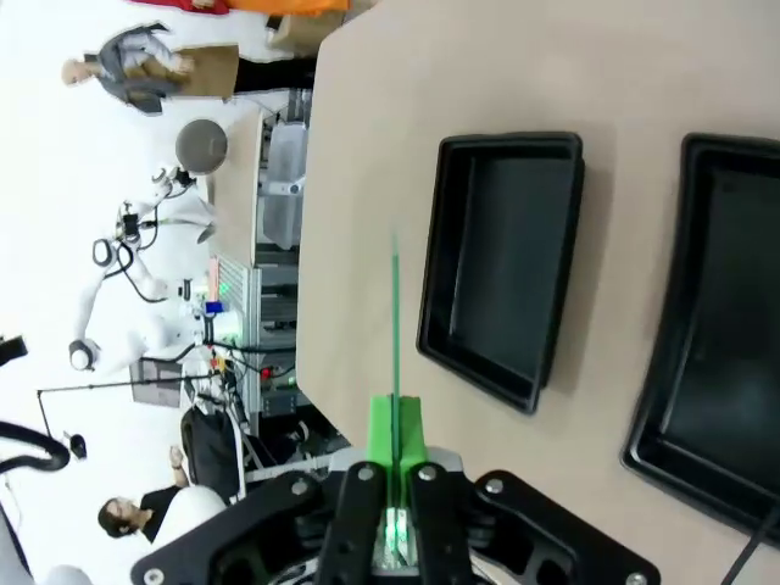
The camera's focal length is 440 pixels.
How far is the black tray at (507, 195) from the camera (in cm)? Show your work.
True span ~ 18.9 cm
Edges: (484, 389), (514, 134)
Span in pixels = sqrt((514 - 484)**2 + (389 - 134)**2) = 257 px
Distance from the camera = focal length * true span / span in pixels = 440 * 18.9 / 257 = 32.4 cm
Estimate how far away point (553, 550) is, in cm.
8.9
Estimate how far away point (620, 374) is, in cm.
25.3
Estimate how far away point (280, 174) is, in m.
1.871
